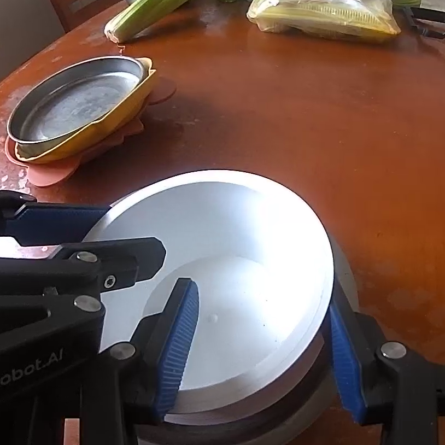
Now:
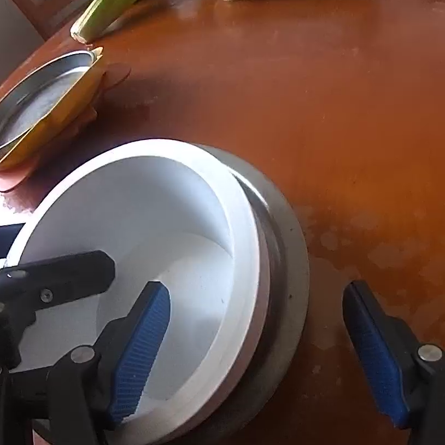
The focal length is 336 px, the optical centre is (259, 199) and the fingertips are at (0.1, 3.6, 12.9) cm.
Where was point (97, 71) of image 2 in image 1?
[149, 84]
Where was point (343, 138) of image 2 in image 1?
[370, 191]
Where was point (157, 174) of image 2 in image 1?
[229, 200]
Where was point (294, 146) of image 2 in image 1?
[329, 193]
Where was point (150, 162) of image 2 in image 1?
[227, 188]
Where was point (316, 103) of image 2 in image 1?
[348, 155]
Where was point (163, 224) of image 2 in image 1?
[223, 248]
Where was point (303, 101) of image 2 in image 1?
[336, 151]
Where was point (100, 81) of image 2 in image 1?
[148, 94]
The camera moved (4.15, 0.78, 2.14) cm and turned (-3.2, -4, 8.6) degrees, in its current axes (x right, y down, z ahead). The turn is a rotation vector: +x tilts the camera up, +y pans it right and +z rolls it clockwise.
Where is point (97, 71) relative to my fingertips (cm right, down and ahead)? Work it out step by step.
Same point in image 1: (149, 84)
Lens distortion: too large to triangulate
Depth by eye ≈ 22.5 cm
Right of the camera ≈ -12.5 cm
Down from the camera ≈ -9.9 cm
From the fingertips = (right, down, depth) - fingertips = (-12.5, -9.9, 22.5) - (0.1, 3.6, 12.9) = (-12.6, -13.5, 9.6) cm
Would closing now pinch that exact spot? no
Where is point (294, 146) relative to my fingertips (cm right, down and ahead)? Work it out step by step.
Same point in image 1: (329, 193)
Lens distortion: small
Corrected for the turn = (329, 193) rotated by (3.2, 4, -8.6) degrees = (351, 162)
Disparity in x = 351 - 294 = 57 px
Pixels from centre = 351 - 259 = 92 px
Depth = (focal length × move right - pixels from centre × move ahead) / disparity = (336 × 4.15 - 92 × 2.14) / 57 = (1394.4 - 196.88) / 57 = 1197.52 / 57 = 21.0 cm
Right of the camera = (x - centre x) × depth / focal length = (294 - 259) × 21.0 / 336 = 2.2 cm
Down from the camera = (y - centre y) × depth / focal length = (146 - 199) × 21.0 / 336 = -3.3 cm
From the fingertips = (right, down, depth) - fingertips = (2.2, -3.3, 21.0) - (0.1, 3.6, 12.9) = (2.1, -6.9, 8.1) cm
Would closing now pinch that exact spot? no
